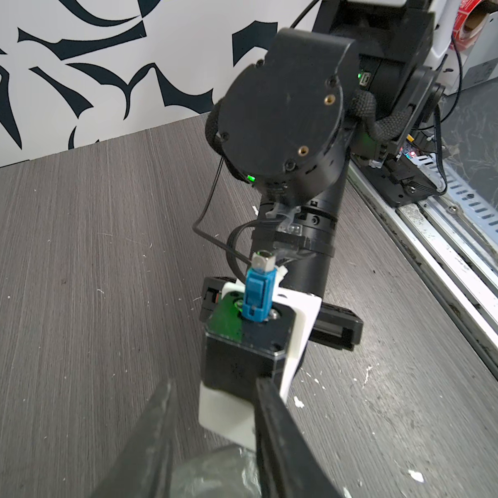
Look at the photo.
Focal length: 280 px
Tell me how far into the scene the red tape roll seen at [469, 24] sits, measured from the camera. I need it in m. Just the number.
0.420
